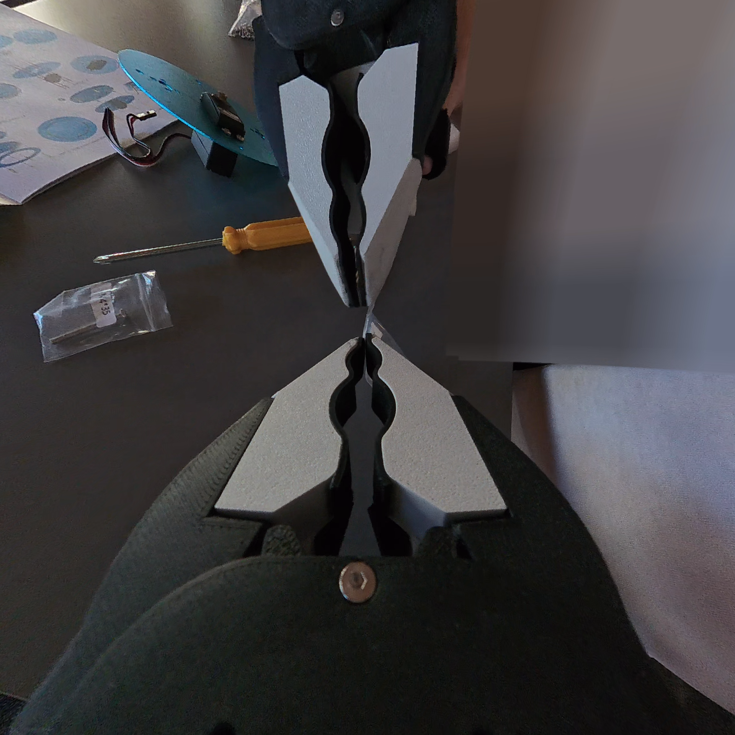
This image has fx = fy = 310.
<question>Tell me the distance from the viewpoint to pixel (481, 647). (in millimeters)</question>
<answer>43 millimetres, roughly.</answer>
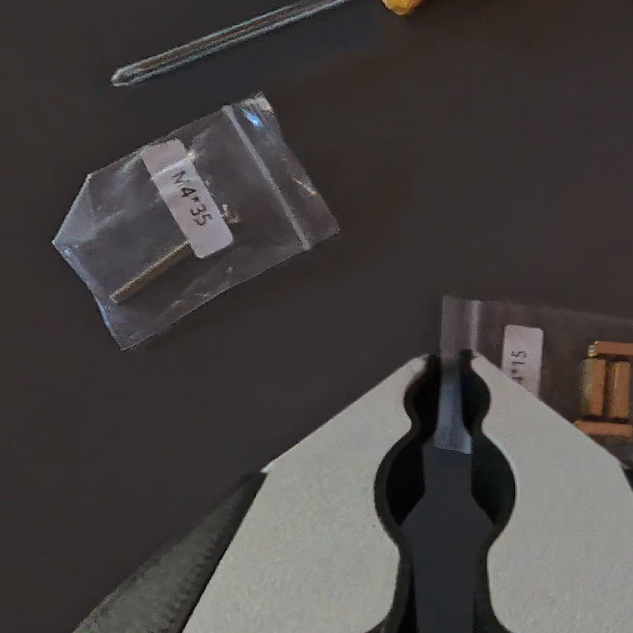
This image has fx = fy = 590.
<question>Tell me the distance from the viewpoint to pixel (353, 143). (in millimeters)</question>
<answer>172 millimetres, roughly.</answer>
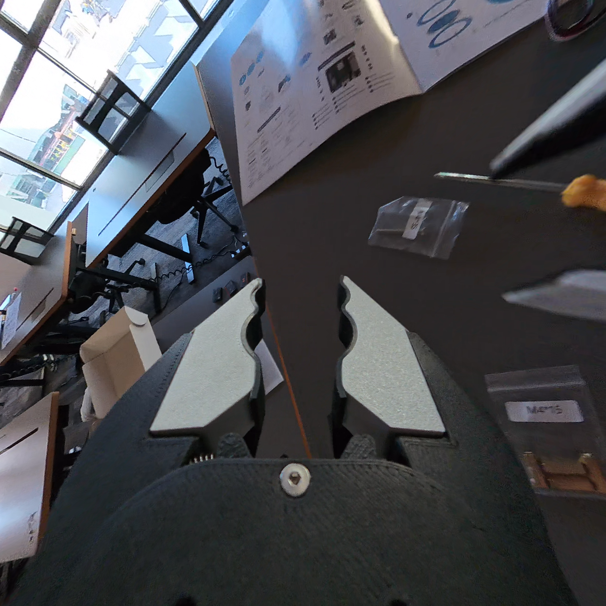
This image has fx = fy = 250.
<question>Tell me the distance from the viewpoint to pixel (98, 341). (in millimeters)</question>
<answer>1003 millimetres, roughly.</answer>
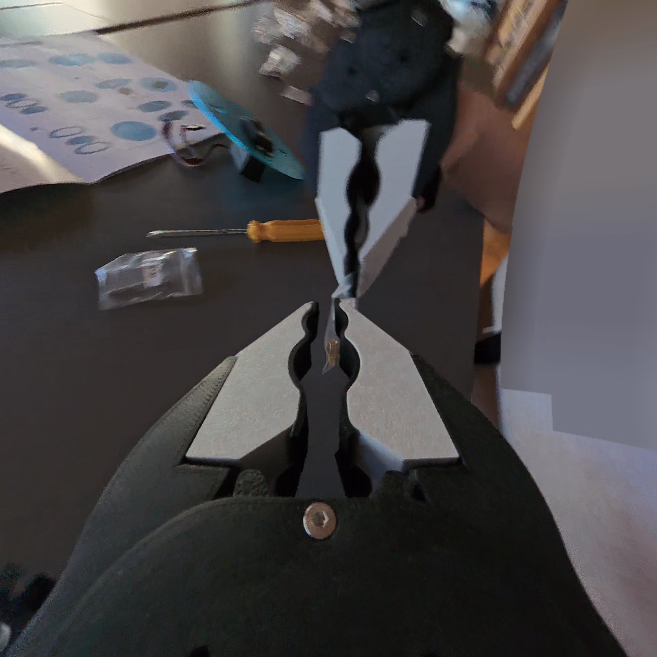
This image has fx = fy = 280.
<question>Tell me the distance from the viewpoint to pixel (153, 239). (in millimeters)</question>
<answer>215 millimetres, roughly.</answer>
